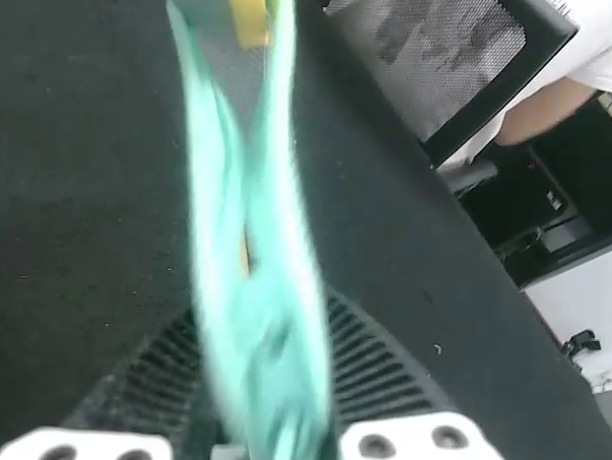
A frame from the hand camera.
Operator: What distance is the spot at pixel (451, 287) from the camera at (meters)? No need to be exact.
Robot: 0.44 meters
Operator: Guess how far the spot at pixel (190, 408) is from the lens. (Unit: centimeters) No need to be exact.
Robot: 9 centimeters
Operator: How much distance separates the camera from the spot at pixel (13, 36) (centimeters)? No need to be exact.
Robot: 33 centimeters
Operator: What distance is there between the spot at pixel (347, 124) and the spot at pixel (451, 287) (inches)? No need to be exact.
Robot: 8 inches
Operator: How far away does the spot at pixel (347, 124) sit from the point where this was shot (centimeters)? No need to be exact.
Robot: 50 centimeters
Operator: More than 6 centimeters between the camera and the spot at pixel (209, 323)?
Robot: Yes
